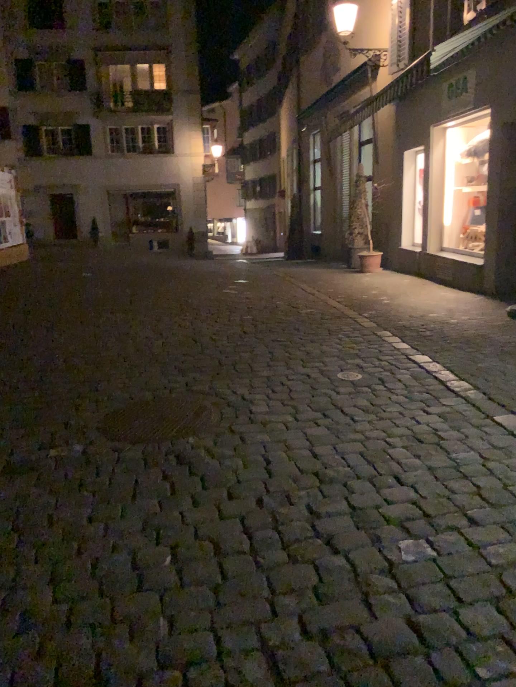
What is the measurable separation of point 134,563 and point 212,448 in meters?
1.00

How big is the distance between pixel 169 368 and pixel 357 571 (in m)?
2.75

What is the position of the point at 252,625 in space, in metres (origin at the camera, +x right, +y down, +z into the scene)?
(-0.01, 0.95, 1.87)

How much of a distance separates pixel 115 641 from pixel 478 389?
9.53 feet

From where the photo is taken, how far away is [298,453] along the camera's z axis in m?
3.06

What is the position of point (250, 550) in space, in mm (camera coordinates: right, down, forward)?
(-27, 853, 2260)

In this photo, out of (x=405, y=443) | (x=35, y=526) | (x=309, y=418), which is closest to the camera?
(x=35, y=526)

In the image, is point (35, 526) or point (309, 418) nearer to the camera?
point (35, 526)

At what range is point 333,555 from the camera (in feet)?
7.18

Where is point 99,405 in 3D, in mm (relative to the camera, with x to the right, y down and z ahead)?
(-1044, 460, 3770)

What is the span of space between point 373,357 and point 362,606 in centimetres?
299

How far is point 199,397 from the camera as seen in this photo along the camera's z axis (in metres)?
3.89

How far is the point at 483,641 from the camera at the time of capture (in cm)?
175

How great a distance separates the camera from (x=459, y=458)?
2.91m

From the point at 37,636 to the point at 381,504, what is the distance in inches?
57.2

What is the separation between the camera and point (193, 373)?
14.5ft

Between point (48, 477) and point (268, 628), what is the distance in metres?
1.48

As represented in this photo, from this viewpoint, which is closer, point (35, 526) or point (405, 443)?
point (35, 526)

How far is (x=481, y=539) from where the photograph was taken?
223cm

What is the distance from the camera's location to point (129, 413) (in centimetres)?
362

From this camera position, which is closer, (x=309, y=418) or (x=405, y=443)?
(x=405, y=443)

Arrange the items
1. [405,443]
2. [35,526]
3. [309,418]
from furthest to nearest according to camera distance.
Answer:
[309,418] → [405,443] → [35,526]

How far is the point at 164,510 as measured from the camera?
2557 millimetres
